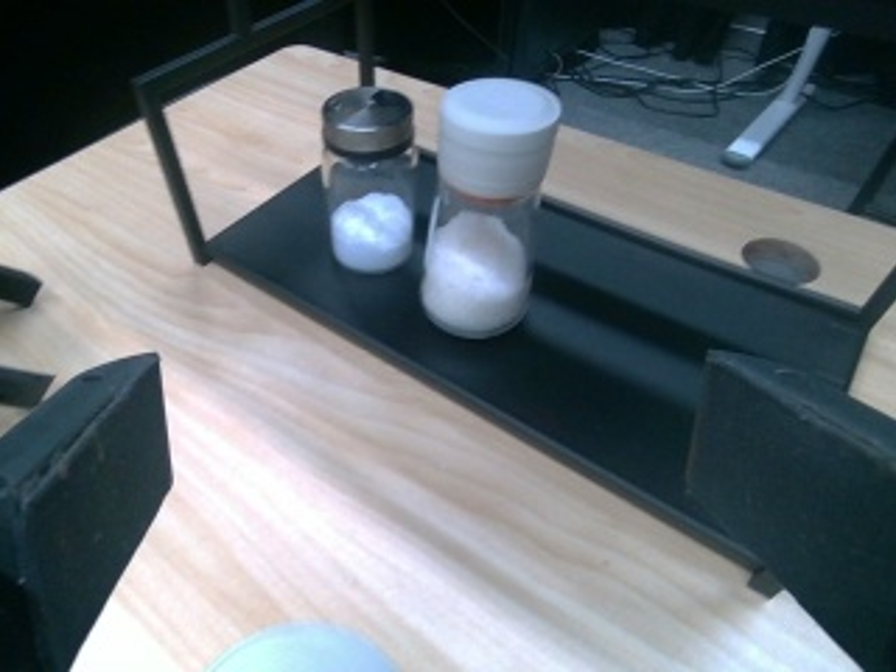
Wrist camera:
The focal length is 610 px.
How wide is the jar @ <371, 158> where the fingers would close on it (centimeters)? Answer in JSON. Answer: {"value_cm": 5.3}
Give me a length estimate for the jar @ <371, 158>. In centimeters, please. Answer in JSON. Answer: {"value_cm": 11.0}
Please identify which of the jar @ <371, 158> and the white lid @ <499, 113> is nearest the camera. Answer in JSON. Answer: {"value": "white lid"}
will need to grip the white lid @ <499, 113>, how wide is it
In centimeters, please. Answer in JSON. Answer: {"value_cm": 4.9}
